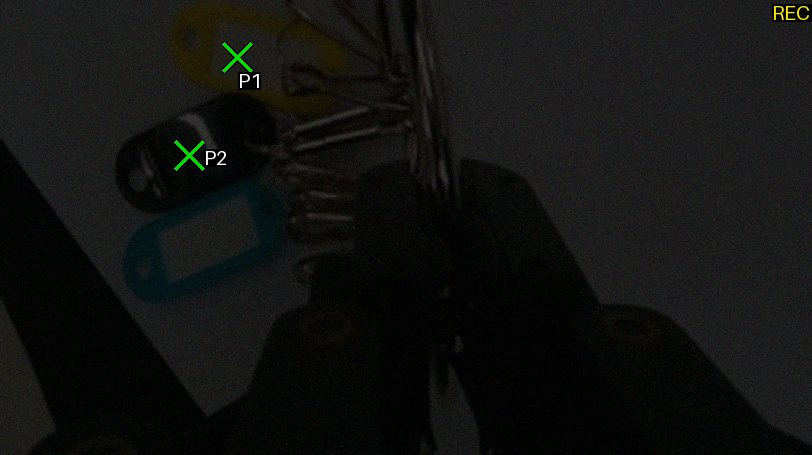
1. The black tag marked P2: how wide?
0.022 m
